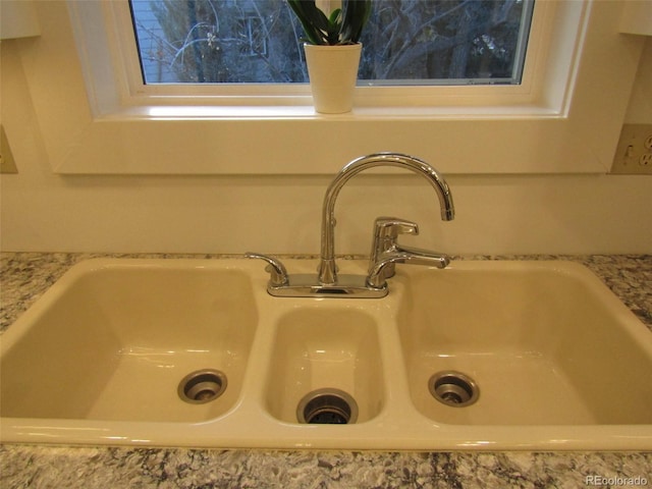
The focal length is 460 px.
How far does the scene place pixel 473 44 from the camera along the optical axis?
3.36ft

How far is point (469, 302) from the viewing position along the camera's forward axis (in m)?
1.01

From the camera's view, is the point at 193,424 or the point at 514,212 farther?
the point at 514,212

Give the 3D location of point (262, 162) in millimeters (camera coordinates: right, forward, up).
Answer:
(-130, 941, 168)

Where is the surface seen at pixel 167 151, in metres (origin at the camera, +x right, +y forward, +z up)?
(-0.32, 0.94, 0.19)

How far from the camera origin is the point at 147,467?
1.91 ft

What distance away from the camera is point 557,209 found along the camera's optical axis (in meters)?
1.00

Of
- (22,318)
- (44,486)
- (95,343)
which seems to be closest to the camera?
(44,486)

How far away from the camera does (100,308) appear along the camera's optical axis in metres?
1.00

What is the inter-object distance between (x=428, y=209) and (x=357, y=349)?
1.11ft

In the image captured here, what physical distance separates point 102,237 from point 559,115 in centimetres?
101

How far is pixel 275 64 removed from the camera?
105 cm

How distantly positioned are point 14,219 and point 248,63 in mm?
641

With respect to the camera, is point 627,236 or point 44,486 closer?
point 44,486

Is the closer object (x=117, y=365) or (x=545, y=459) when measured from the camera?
(x=545, y=459)

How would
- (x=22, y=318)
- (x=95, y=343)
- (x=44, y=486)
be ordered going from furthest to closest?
(x=95, y=343)
(x=22, y=318)
(x=44, y=486)

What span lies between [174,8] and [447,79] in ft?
2.06

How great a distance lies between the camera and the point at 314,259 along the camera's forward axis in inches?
40.8

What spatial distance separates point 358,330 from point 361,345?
0.11 ft

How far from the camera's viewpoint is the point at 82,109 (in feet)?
3.00

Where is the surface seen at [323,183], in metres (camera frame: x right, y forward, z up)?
(-0.01, 0.98, 0.13)

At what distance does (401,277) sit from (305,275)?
0.20 m

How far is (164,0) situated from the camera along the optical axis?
3.29 ft
